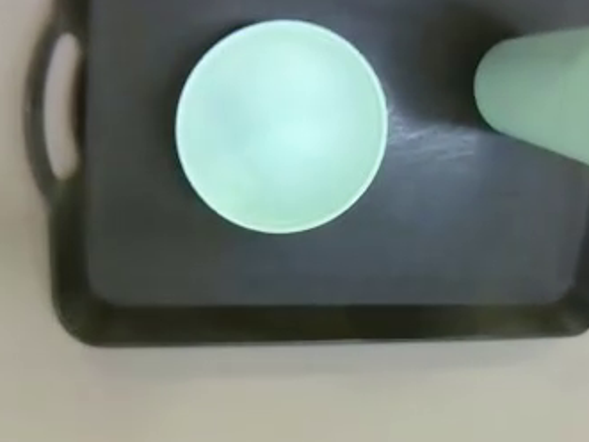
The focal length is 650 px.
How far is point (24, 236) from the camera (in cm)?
37.3
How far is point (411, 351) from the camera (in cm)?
51.2
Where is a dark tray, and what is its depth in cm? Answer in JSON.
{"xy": [479, 234], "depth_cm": 48.9}
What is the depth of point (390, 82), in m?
0.417
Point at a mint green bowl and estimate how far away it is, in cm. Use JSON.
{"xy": [282, 109], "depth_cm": 36.7}
